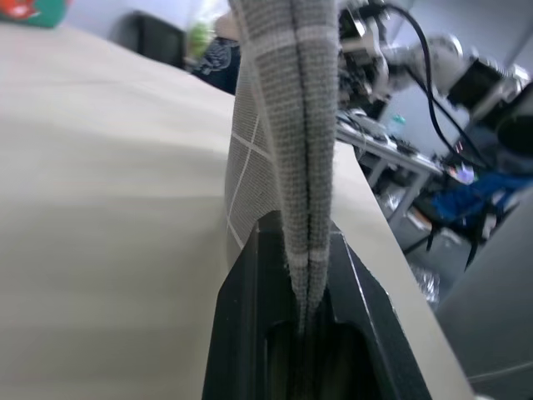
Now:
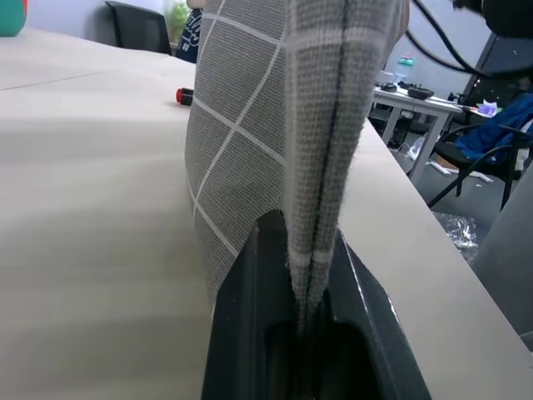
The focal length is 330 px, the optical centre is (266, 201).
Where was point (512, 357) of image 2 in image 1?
[451, 381]
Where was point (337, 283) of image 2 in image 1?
on the gripper
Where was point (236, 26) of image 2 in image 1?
hidden
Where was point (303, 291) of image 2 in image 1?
on the gripper
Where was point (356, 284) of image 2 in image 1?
on the gripper
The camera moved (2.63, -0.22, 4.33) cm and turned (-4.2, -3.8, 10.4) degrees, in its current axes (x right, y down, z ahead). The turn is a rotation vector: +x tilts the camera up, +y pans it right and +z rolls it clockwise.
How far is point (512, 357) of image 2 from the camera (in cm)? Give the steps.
In image 1: (451, 381)
Lens distortion: small
Without the rotation = (451, 381) rotated by (4.2, 3.8, -10.4) degrees = (502, 320)
Disparity in y = 320 - 357 = -37 px
Pixels from centre = 320 - 201 = 119 px
Depth = (focal length * move down - pixels from centre * move ahead) / disparity = (330 * (-0.22) - 119 * 4.33) / (-37) = (-72.6 - 515.27) / (-37) = -587.87 / (-37) = 15.9 cm
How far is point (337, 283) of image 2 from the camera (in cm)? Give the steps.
In image 1: it moves with the camera, so can't triangulate
Depth by eye: about 6.1 cm
